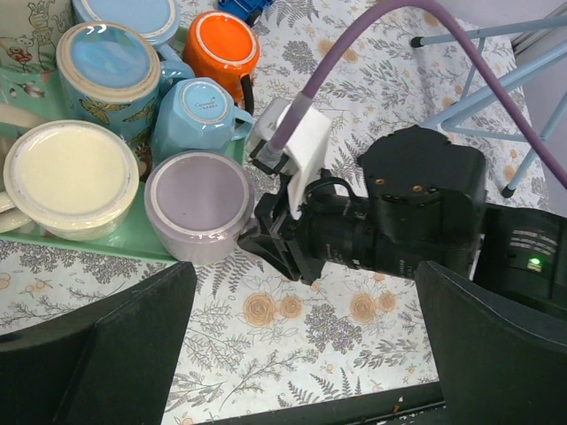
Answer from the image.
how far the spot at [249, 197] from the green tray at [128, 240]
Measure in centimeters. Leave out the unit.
15.0
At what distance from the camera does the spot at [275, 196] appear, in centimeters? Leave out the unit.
29.4
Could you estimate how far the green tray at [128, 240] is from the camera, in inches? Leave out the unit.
16.7
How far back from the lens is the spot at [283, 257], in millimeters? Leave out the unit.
325
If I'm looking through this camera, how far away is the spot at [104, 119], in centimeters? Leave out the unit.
36.9
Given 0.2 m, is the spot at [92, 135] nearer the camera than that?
nope
